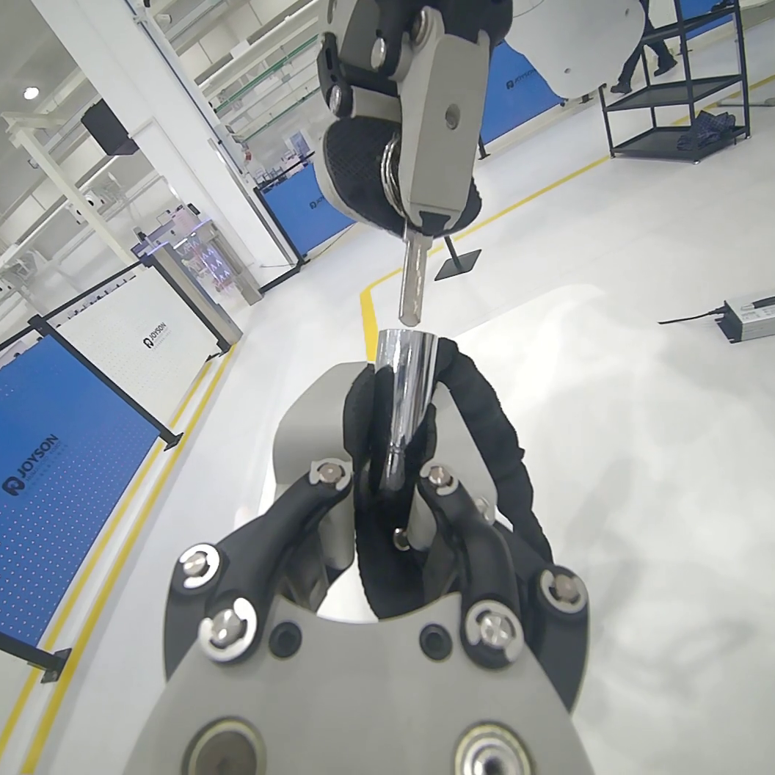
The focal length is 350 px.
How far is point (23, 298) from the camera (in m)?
4.80
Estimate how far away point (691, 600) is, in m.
0.23
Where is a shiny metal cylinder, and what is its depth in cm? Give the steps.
Position in the image: (404, 367)
Edges: (393, 491), (408, 330)
Span in the image = √((408 − 393)² + (491 − 330)²) = 162 px
Real span ≈ 4.9 cm
Distance = focal length × real span ÷ span in the image = 350 × 4.9 ÷ 162 = 10.6 cm
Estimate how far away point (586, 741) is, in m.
0.20
